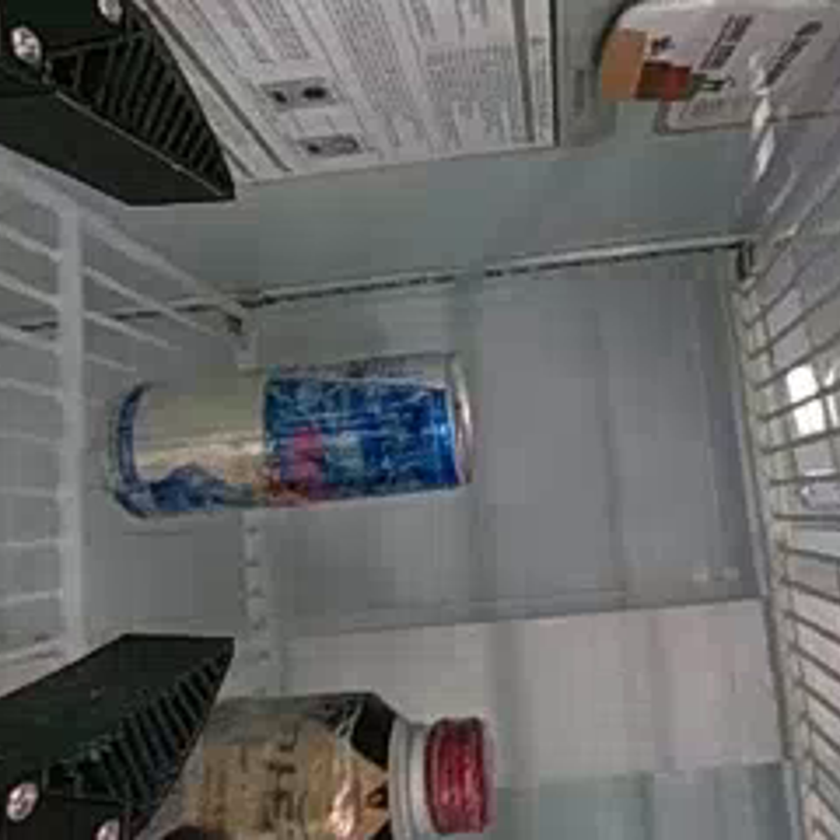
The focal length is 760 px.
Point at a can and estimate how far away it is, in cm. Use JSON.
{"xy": [351, 428], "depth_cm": 26.8}
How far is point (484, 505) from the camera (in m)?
0.43
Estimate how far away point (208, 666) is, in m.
0.16
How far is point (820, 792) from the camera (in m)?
0.35
